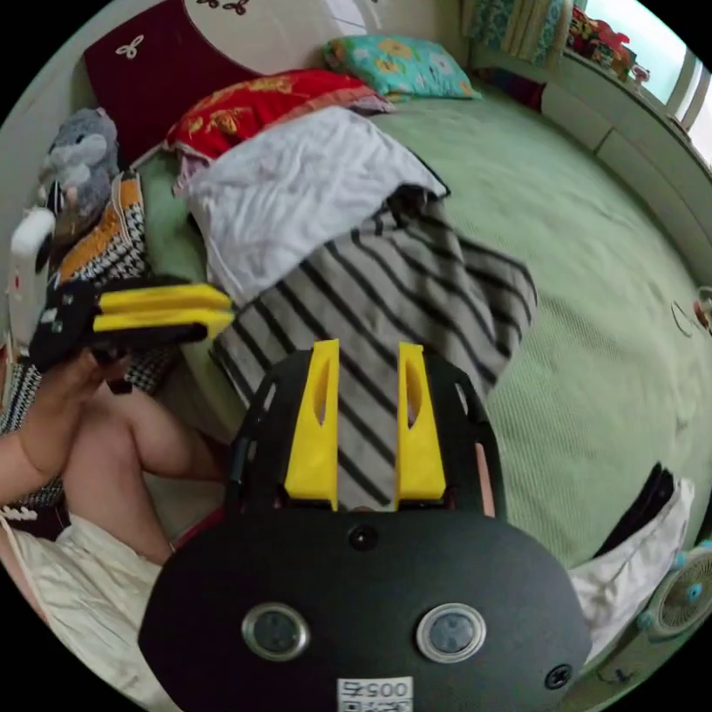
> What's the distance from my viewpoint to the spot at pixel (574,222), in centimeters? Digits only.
41.1
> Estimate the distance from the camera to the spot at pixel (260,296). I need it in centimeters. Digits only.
32.1
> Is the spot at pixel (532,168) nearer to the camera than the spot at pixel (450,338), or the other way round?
spot at pixel (450,338)
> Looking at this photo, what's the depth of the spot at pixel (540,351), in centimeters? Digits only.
32.4
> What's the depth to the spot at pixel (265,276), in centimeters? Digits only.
35.2
